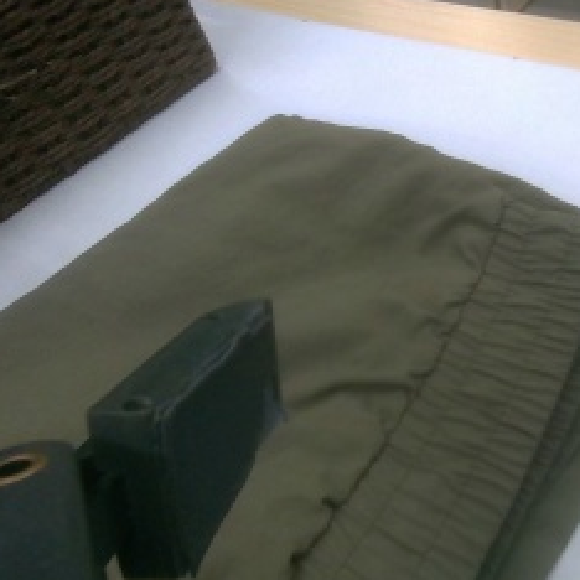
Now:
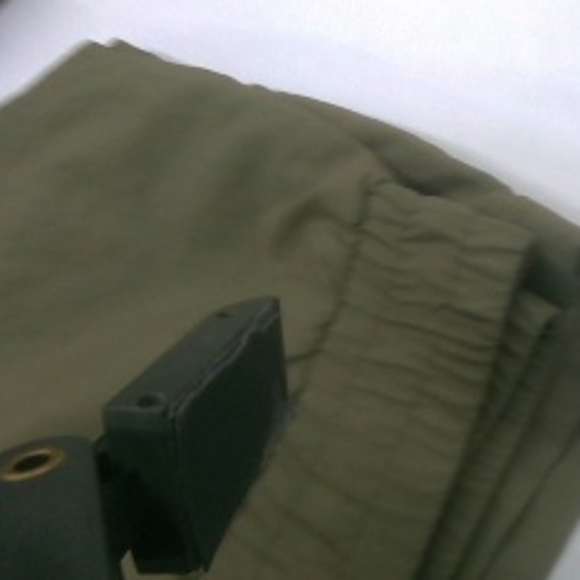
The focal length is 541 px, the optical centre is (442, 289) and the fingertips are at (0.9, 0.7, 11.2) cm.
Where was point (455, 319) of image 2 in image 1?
[567, 275]
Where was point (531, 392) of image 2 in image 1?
out of view
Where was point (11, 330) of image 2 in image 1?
[219, 293]
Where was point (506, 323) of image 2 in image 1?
out of view
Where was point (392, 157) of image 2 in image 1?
[514, 192]
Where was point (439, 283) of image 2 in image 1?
[555, 256]
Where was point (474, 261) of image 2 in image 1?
out of view
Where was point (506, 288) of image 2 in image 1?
out of view
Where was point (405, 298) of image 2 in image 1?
[530, 267]
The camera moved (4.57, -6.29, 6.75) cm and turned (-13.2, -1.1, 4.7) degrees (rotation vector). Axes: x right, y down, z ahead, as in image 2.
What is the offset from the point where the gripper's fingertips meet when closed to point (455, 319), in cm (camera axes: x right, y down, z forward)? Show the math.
In image 1: (567, 275)
Lens distortion: small
Without the rotation = (567, 275) rotated by (13.2, 1.1, -4.7) degrees = (576, 136)
Shift in y = 136 − 319 = -183 px
Pixels from centre = 136 − 289 = -153 px
Depth = (focal length × move down − pixels from centre × move ahead) / shift = (541 × (-6.29) − (-153) × 6.75) / (-183) = (-3402.89 − (-1032.75)) / (-183) = -2370.14 / (-183) = 13.0 cm
Right of the camera = (x − centre x) × depth / focal length = (455 − 442) × 13.0 / 541 = 0.3 cm
Down from the camera = (y − centre y) × depth / focal length = (319 − 289) × 13.0 / 541 = 0.7 cm
From the fingertips = (right, down, depth) − fingertips = (0.3, 0.7, 13.0) − (0.9, 0.7, 11.2) = (-0.6, 0.0, 1.8) cm
Would closing now pinch that exact spot? no
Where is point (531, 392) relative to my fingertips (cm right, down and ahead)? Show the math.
In image 1: out of view, so can't triangulate
Depth ≈ 13.4 cm
Right of the camera = (x − centre x) × depth / focal length = (531 − 442) × 13.4 / 541 = 2.2 cm
Down from the camera = (y − centre y) × depth / focal length = (392 − 289) × 13.4 / 541 = 2.6 cm
From the fingertips = (right, down, depth) − fingertips = (2.2, 2.6, 13.4) − (0.9, 0.7, 11.2) = (1.3, 1.9, 2.2) cm
Would closing now pinch that exact spot? no
